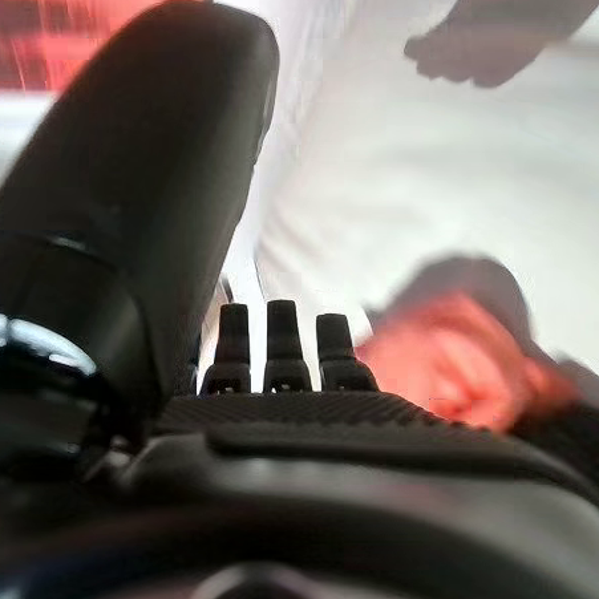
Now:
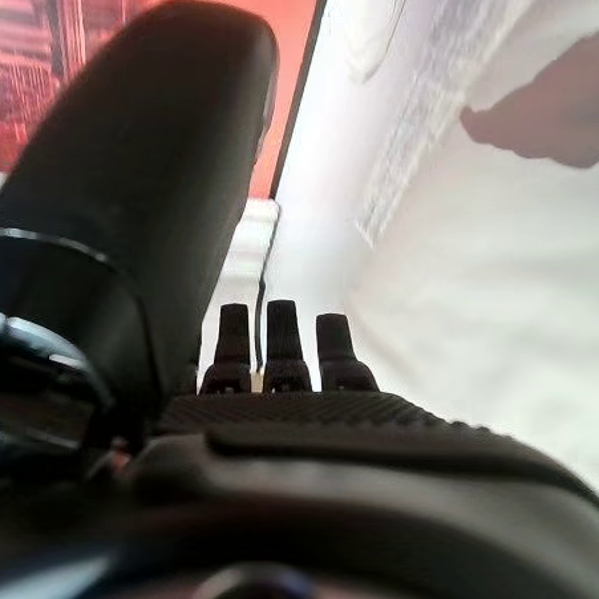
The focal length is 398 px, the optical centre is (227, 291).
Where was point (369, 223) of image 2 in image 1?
[297, 100]
